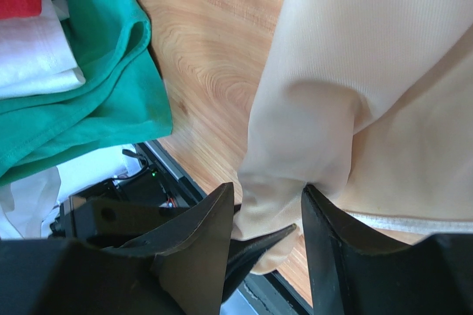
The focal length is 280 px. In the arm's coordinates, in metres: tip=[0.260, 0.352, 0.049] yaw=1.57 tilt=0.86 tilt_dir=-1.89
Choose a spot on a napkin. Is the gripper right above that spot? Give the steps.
Napkin: at (386, 98)
Going straight down, the gripper lands at: (266, 188)
Offset right in the image ≈ 0.042 m
Offset up in the image ≈ 0.058 m
Image right, in the arm's axes = (cos(yaw), sin(yaw)) = (cos(1.57), sin(1.57)) = (0.001, 1.000)
Image up, in the arm's axes = (-sin(yaw), cos(yaw)) = (-1.000, 0.001)
Move = offset right * image right + offset up * image up = 0.042 * (0.001, 1.000) + 0.058 * (-1.000, 0.001) = (-0.058, 0.042) m
Goal = tip + move = (0.260, 0.352) + (-0.058, 0.042) = (0.202, 0.394) m
Length of the move = sqrt((-0.058)^2 + 0.042^2) = 0.072 m
Lined up (within 0.02 m)? 0.072 >= 0.02, so no
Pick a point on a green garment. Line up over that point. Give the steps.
Green garment: at (77, 98)
Going straight down, the gripper lands at: (266, 188)
Offset right in the image ≈ -0.230 m
Offset up in the image ≈ -0.011 m, after correcting for the viewing angle (in raw pixels, the point is above the landing spot)
Image right, in the arm's axes = (cos(yaw), sin(yaw)) = (cos(1.57), sin(1.57)) = (0.001, 1.000)
Image up, in the arm's axes = (-sin(yaw), cos(yaw)) = (-1.000, 0.001)
Move = offset right * image right + offset up * image up = -0.230 * (0.001, 1.000) + (-0.011) * (-1.000, 0.001) = (0.011, -0.230) m
Goal = tip + move = (0.260, 0.352) + (0.011, -0.230) = (0.271, 0.122) m
Length of the move = sqrt(0.011^2 + (-0.230)^2) = 0.230 m
Lined up before moving (within 0.02 m)? 0.230 >= 0.02, so no
